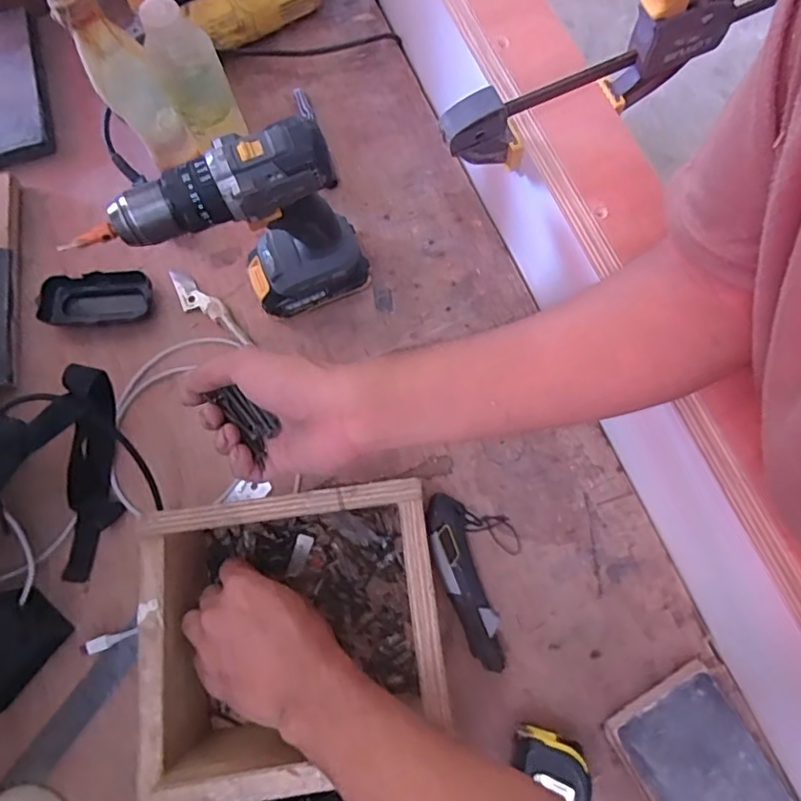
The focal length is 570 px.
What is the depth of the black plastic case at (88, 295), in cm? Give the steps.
Opposite edges: (37, 300), (154, 298)
True size ≈ 12.1 cm
Apparent size = √((154 - 37)² + (300 - 298)²) = 117 px
Distance = focal length × true size / apparent size = 570 × 12.1 / 117 = 58.9 cm
